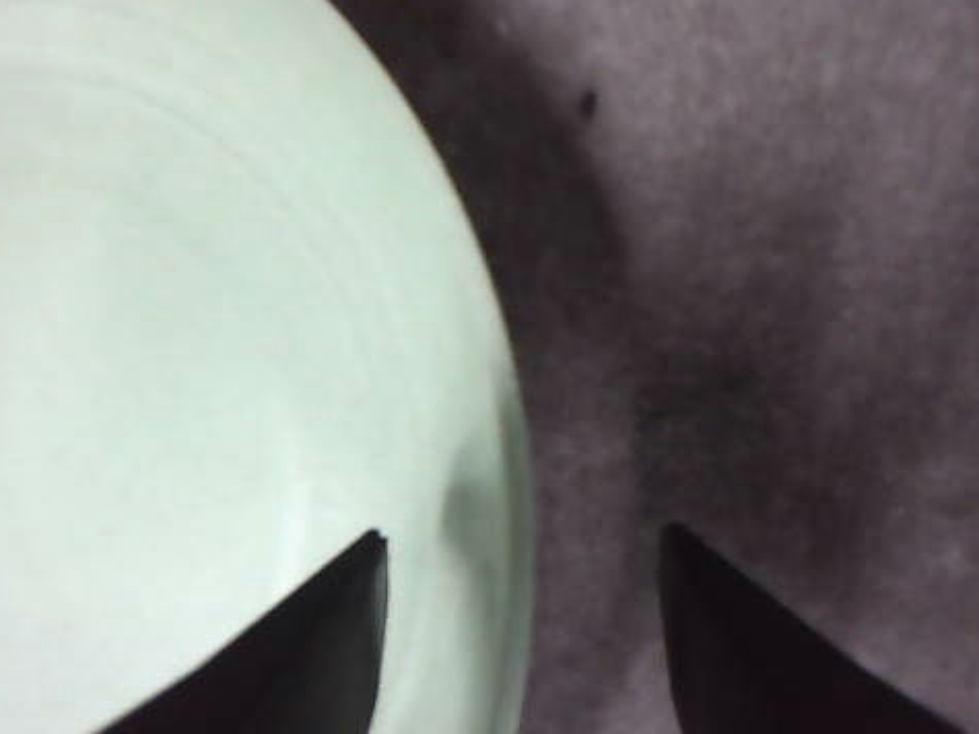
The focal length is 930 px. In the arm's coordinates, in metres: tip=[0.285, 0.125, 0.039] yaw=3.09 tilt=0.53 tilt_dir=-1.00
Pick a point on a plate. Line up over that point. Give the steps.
Plate: at (176, 326)
Where the gripper would land: (526, 558)
Error right in the picture: about -0.062 m
Error up in the picture: about 0.032 m
Picture right, in the arm's axes = (cos(yaw), sin(yaw)) = (cos(3.09), sin(3.09)) = (-0.999, 0.052)
Picture up, in the arm's axes = (-sin(yaw), cos(yaw)) = (-0.052, -0.999)
Move = error right * picture right + error up * picture up = -0.062 * (-0.999, 0.052) + 0.032 * (-0.052, -0.999) = (0.060, -0.035) m
New position = tip + move = (0.285, 0.125) + (0.060, -0.035) = (0.345, 0.090) m
Distance to move = sqrt(0.060^2 + (-0.035)^2) = 0.069 m
Lined up before moving (within 0.02 m)? 0.069 >= 0.02, so no
